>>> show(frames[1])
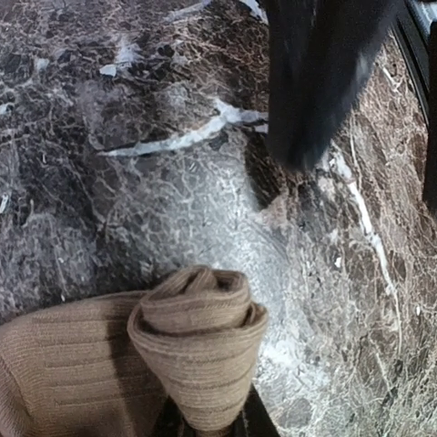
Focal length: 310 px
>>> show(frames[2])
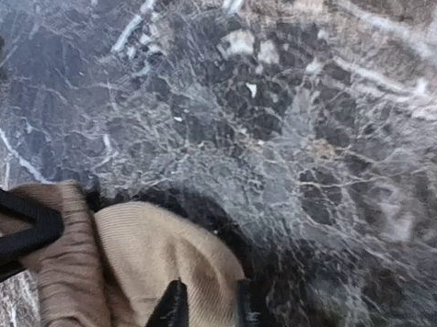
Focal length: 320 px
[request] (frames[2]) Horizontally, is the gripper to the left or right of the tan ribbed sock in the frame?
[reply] right
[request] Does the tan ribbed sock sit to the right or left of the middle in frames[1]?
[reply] left
